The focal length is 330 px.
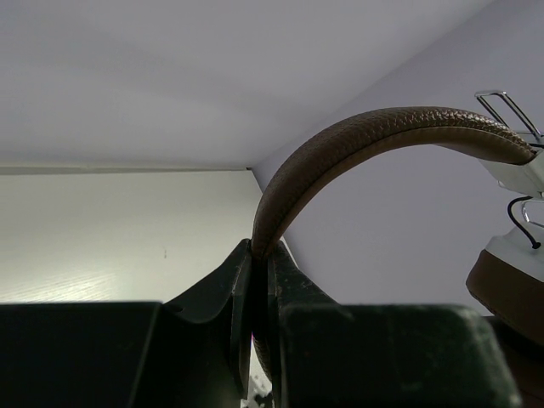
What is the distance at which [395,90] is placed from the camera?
2.798ft

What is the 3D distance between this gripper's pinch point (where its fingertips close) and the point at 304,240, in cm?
89.2

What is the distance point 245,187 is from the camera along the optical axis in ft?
3.337

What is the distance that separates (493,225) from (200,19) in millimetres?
754

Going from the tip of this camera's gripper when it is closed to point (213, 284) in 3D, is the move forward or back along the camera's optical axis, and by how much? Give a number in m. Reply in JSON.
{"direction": "back", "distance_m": 0.057}

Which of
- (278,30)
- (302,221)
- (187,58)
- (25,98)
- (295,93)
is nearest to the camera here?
(25,98)

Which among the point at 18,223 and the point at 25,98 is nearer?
the point at 25,98

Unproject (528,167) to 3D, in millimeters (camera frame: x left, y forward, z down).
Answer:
(-106, 137, -17)

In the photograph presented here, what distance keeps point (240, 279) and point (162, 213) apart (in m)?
0.662

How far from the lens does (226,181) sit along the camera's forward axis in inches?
37.59

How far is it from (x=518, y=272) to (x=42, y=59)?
48.6 cm

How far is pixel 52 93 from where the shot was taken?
1.407 feet

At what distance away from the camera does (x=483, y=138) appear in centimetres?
12.2

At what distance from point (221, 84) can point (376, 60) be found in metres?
0.393

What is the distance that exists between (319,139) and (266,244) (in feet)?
0.140

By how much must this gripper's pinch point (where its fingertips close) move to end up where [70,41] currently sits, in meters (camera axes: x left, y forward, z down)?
(0.224, 0.220, -0.204)

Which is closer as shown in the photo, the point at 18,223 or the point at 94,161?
the point at 18,223

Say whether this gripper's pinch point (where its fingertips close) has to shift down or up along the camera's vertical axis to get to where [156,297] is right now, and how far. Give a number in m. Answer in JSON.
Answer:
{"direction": "down", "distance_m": 0.148}

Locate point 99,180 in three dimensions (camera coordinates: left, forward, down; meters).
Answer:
(0.336, 0.633, -0.054)

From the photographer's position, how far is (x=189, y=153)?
789 millimetres

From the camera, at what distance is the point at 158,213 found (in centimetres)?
70.6

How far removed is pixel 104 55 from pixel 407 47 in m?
0.660

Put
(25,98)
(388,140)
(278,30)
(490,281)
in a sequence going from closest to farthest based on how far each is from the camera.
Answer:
(388,140)
(490,281)
(25,98)
(278,30)

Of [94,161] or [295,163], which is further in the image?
[94,161]

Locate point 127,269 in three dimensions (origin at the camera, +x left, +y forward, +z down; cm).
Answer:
(26.3, 59.1, 10.9)

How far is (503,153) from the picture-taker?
5.03 inches

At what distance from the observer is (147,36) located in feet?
1.349
